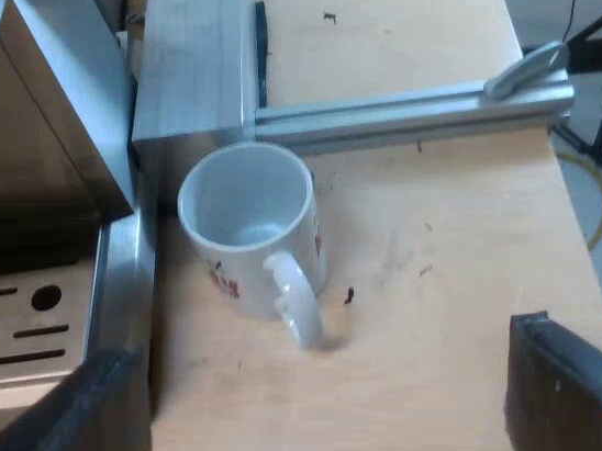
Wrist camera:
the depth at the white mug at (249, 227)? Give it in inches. Looks like 18.1 inches.
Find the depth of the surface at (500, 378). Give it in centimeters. 40.6 centimeters or so.
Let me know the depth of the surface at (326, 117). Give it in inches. Close to 20.1 inches.
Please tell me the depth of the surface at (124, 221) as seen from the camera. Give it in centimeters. Looks like 44.7 centimeters.
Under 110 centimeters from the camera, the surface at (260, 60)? Yes
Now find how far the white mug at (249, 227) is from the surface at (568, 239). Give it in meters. Somewhere around 0.217 meters.
